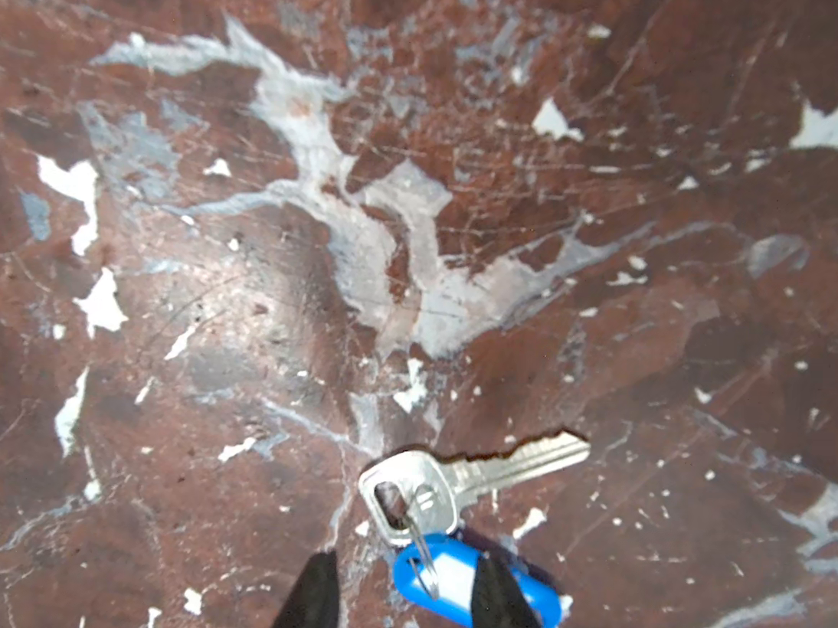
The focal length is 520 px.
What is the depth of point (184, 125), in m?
0.093
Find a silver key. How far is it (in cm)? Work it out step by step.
Location: (441, 487)
Endpoints: (369, 507), (589, 449)
Apparent size = √((589 - 369)² + (507 - 449)²) = 228 px
True size ≈ 5.4 cm
Distance = focal length × true size / apparent size = 520 × 5.4 / 228 = 12.3 cm
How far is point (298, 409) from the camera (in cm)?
11.6
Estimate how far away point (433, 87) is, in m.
0.091
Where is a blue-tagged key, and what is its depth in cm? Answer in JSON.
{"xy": [436, 580], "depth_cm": 13.1}
